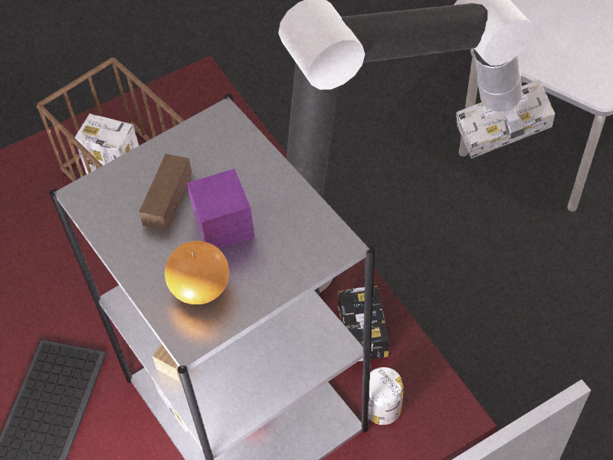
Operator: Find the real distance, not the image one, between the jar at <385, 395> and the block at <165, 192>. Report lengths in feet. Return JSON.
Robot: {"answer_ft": 1.9}
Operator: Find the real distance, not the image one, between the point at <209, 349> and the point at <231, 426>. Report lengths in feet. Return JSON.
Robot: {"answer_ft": 0.9}
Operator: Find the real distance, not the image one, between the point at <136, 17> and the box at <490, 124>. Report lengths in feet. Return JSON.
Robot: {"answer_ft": 6.7}
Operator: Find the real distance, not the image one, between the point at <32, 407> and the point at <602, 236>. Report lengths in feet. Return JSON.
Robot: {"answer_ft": 6.0}
